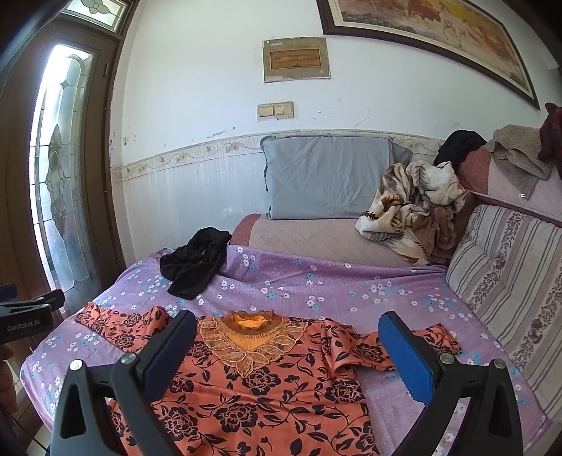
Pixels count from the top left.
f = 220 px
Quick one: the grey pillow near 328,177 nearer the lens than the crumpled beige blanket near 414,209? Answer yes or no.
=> no
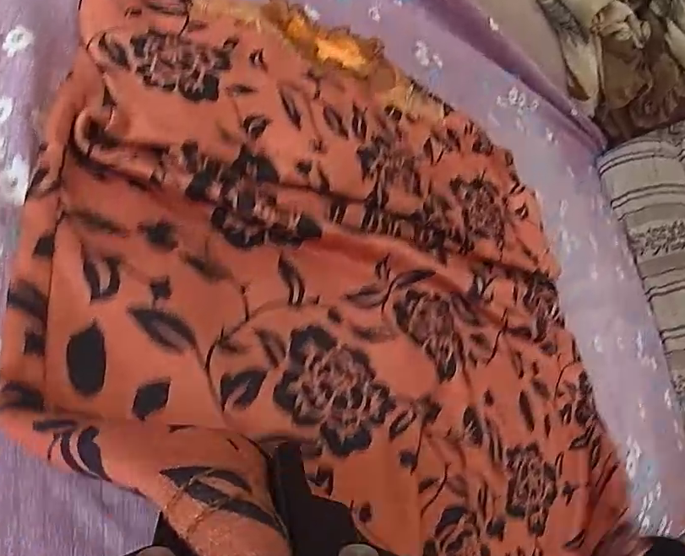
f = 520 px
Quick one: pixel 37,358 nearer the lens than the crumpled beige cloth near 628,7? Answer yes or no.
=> yes
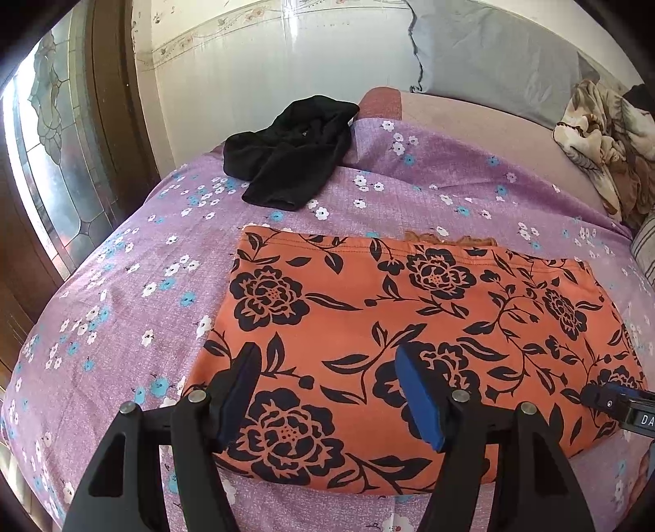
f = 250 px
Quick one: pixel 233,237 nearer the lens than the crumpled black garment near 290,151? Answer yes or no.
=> yes
